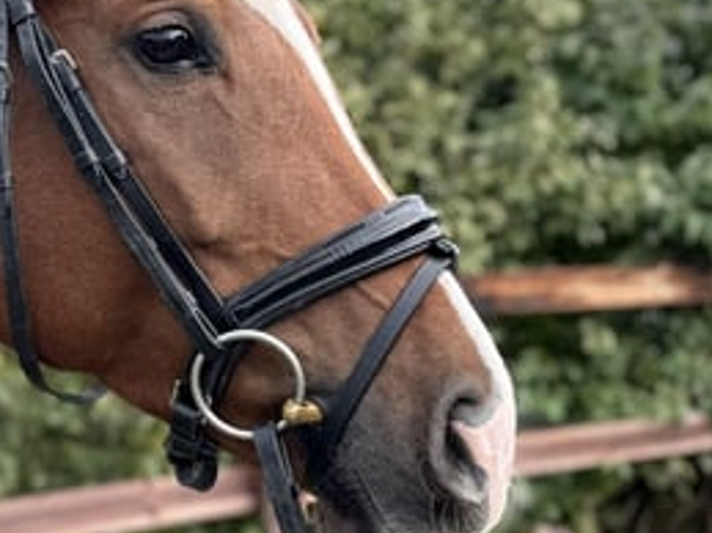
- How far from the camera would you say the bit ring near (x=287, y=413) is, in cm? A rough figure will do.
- 133 centimetres
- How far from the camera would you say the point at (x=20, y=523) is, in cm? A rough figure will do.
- 293 centimetres
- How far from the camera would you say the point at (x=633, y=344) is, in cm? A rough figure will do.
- 413 centimetres
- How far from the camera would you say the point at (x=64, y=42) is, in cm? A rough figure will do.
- 139 centimetres
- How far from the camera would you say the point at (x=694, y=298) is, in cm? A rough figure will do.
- 412 centimetres
